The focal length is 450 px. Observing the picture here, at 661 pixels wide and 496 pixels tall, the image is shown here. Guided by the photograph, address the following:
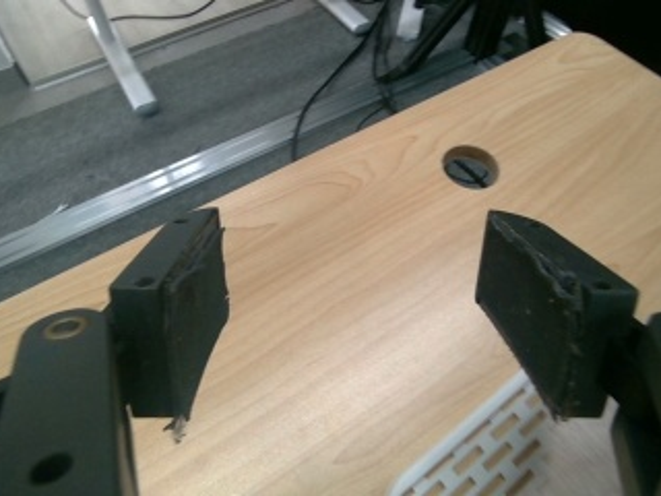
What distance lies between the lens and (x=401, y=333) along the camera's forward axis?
0.308m

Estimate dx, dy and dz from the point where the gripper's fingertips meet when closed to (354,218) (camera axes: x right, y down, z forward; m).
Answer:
(0.010, -0.026, 0.245)

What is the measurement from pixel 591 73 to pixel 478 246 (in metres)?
0.264

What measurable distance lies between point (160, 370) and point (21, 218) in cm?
124.1

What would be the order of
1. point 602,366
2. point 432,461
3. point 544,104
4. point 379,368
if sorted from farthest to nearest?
point 544,104 > point 379,368 > point 432,461 > point 602,366

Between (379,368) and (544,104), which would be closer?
(379,368)

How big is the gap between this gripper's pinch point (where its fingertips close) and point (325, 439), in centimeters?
19.6

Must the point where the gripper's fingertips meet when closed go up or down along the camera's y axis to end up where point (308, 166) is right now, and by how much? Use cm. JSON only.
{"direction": "up", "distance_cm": 7.2}

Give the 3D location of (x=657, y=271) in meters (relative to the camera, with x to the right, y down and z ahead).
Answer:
(0.247, 0.018, 0.340)

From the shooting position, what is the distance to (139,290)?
76 mm

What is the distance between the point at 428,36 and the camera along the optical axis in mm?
1337

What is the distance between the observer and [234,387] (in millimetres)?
285

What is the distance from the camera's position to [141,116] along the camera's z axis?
4.204ft

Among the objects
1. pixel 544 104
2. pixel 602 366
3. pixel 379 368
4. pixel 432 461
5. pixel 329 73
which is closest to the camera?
pixel 602 366

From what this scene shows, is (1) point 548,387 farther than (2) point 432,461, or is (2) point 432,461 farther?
(2) point 432,461

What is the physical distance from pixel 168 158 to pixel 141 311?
1.228 m

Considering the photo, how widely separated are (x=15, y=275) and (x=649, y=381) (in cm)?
122.0

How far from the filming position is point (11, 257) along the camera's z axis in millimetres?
1023

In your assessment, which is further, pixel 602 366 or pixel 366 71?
pixel 366 71

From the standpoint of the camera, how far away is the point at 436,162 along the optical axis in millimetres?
390

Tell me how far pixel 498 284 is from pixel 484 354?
0.715 feet

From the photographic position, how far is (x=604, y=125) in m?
0.422

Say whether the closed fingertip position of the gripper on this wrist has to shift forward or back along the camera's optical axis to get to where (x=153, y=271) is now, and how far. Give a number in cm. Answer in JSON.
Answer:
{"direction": "back", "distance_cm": 3.1}

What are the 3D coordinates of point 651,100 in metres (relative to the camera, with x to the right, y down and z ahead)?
(0.317, -0.146, 0.443)

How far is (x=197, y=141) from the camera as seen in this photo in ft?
4.088

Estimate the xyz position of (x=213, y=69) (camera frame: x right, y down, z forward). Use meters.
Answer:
(-0.370, -0.565, 1.410)

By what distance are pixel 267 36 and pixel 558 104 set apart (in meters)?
1.300
